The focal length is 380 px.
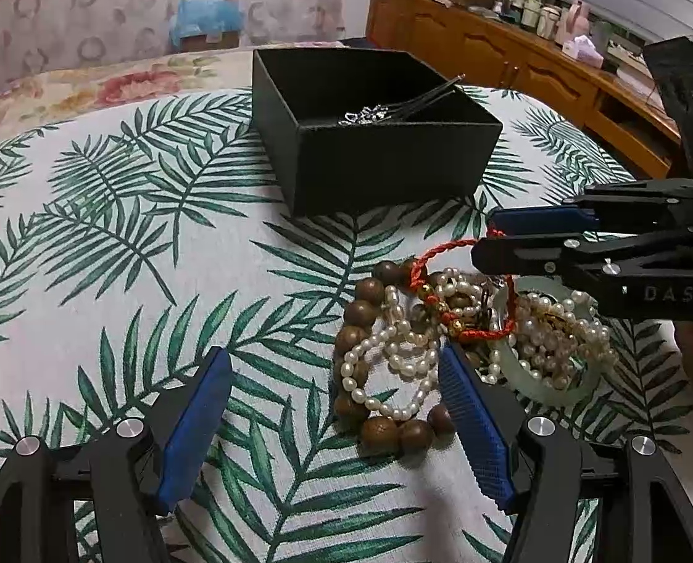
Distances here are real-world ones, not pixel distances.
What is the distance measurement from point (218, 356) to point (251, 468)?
0.045 metres

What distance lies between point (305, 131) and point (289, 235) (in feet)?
0.186

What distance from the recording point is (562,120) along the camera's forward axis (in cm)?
39.3

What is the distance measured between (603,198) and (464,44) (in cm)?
163.5

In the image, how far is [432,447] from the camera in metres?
0.135

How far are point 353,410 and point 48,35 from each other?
7.170 ft

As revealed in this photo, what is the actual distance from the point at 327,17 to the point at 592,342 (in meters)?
2.250

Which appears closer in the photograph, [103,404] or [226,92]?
[103,404]

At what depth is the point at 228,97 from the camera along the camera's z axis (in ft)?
0.917

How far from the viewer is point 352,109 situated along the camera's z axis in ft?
0.929

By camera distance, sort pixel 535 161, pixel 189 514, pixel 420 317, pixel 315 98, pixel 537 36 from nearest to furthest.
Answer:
pixel 189 514 < pixel 420 317 < pixel 315 98 < pixel 535 161 < pixel 537 36

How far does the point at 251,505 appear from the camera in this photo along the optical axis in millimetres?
111

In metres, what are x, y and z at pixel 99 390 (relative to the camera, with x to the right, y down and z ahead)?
(-0.099, 0.046, 0.125)

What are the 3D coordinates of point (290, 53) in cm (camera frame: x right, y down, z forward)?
(-3.9, -16.3, 23.6)

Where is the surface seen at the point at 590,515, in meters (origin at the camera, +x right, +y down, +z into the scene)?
(0.106, 0.104, 0.117)

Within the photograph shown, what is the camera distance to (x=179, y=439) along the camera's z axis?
7.5cm

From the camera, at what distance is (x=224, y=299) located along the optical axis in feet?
0.537

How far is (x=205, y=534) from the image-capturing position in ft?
0.332

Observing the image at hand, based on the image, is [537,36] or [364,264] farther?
[537,36]

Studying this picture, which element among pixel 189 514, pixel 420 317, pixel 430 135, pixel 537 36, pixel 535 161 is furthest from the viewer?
pixel 537 36

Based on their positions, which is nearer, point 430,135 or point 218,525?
point 218,525

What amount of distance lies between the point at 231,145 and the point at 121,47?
1.937m

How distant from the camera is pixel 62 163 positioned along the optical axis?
0.682 feet
